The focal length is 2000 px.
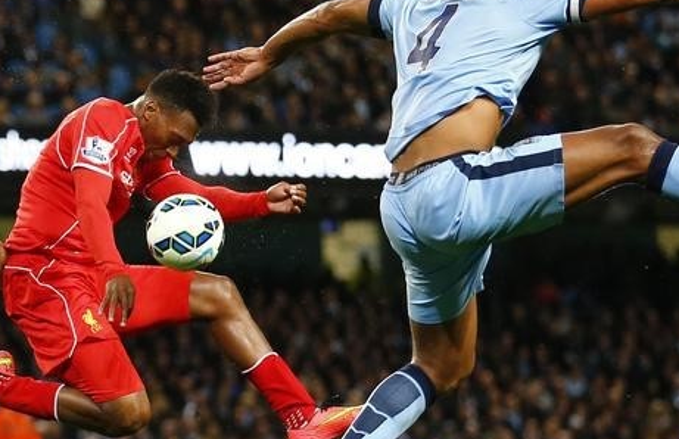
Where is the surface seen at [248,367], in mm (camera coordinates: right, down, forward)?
(-463, 751, 10160)

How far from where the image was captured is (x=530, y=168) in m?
8.32

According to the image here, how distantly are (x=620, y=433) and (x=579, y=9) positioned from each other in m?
14.8

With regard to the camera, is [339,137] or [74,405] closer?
[74,405]

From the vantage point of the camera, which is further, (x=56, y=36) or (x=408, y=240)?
(x=56, y=36)

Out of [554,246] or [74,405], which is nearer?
[74,405]

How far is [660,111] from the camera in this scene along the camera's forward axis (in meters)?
25.3

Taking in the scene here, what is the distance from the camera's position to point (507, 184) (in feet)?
27.3

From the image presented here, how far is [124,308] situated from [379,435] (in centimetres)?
127

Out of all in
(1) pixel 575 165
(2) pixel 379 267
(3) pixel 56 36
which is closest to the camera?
(1) pixel 575 165

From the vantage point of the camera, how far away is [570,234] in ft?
92.4

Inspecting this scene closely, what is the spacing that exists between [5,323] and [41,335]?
1156 cm

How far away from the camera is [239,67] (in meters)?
9.36

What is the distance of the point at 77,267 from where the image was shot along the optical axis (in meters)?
10.1

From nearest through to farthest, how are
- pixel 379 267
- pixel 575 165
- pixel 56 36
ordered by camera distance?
pixel 575 165 < pixel 56 36 < pixel 379 267

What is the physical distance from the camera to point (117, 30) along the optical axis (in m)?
23.4

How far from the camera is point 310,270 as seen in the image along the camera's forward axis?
1025 inches

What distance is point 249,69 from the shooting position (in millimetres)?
9254

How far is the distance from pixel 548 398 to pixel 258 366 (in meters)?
13.3

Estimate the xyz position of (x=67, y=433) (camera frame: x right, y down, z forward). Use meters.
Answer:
(-2.68, 2.11, 19.70)

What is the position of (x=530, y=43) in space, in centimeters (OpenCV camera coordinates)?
(82, -75, 857)

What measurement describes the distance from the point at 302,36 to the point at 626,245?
64.3ft

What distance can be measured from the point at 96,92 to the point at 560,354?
6.75 metres
